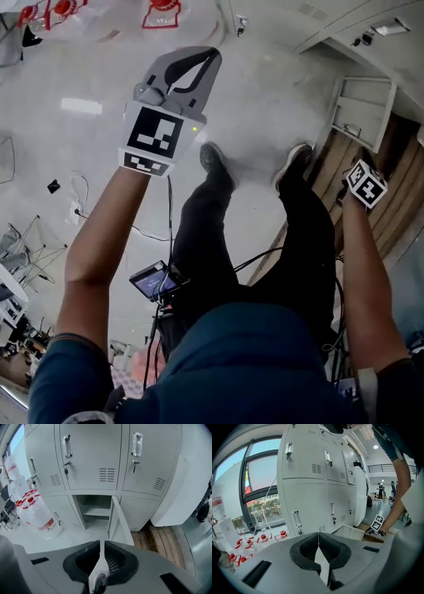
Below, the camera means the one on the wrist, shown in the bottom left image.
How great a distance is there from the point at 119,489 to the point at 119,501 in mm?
76

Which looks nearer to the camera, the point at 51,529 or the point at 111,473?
the point at 111,473

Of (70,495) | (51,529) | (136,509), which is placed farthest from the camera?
(51,529)

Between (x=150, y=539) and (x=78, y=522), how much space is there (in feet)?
2.673

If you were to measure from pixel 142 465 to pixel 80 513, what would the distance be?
529 millimetres

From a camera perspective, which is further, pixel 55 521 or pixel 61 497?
pixel 55 521

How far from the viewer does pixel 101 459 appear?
225 mm

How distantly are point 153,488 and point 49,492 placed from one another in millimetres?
705

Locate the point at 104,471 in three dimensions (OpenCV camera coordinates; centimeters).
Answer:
(-0.6, -18.3, 26.2)

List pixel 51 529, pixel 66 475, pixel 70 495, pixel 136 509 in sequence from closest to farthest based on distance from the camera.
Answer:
pixel 66 475 < pixel 70 495 < pixel 136 509 < pixel 51 529

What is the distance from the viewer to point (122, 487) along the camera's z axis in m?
0.317

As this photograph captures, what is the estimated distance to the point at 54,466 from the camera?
214mm

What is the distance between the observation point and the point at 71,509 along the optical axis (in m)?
0.419

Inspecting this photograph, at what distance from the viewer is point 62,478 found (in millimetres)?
265

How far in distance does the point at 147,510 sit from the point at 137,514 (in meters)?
0.086

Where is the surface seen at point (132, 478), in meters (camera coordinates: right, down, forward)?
(0.142, -0.162, 0.279)

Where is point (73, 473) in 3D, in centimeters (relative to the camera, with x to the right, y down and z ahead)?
(-17.1, -18.8, 25.8)

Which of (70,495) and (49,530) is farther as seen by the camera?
(49,530)

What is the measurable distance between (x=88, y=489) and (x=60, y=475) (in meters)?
0.186

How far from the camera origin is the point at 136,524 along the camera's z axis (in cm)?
53.4

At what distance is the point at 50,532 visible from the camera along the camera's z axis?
0.463 meters

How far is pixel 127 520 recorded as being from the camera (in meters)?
0.496

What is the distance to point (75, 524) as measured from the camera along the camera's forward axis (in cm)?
54.2
